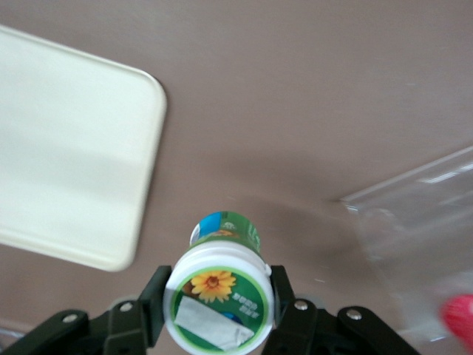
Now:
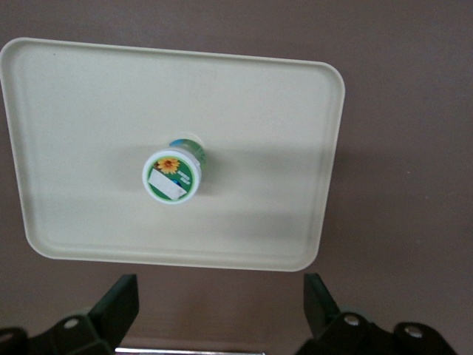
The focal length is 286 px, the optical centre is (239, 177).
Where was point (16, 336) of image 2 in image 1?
on the gripper
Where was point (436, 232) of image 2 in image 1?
hidden
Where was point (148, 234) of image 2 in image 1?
out of view
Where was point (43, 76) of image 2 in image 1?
out of view
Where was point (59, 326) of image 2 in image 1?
on the gripper
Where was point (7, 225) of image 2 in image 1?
out of view
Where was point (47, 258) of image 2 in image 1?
out of view
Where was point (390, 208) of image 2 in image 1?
hidden
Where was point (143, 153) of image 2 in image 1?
out of view
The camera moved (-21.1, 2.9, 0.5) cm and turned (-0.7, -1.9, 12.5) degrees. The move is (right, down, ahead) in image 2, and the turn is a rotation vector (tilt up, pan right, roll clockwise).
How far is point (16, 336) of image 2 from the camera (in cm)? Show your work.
Same point in image 1: it moves with the camera, so can't triangulate
Depth by eye ≈ 9.1 cm
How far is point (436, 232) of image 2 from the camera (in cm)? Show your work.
Same point in image 1: hidden, so can't triangulate
Depth by eye ≈ 39.1 cm
